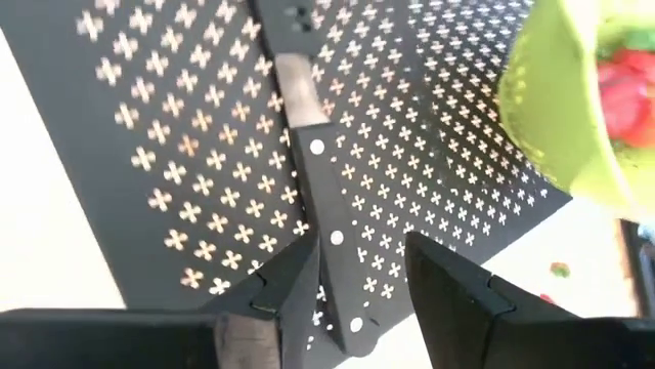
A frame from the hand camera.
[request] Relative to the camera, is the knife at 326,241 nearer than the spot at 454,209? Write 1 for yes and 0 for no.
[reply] 1
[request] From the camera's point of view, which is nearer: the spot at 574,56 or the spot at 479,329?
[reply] That would be the spot at 479,329.
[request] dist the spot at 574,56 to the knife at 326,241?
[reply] Looks like 12.3 centimeters.
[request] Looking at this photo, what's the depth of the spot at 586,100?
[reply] Roughly 13.0 centimeters.
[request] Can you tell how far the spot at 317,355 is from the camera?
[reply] It's 14.3 centimeters away.
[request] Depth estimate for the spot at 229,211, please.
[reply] 13.0 centimeters, roughly.
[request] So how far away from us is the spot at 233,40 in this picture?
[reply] 13.2 centimeters.
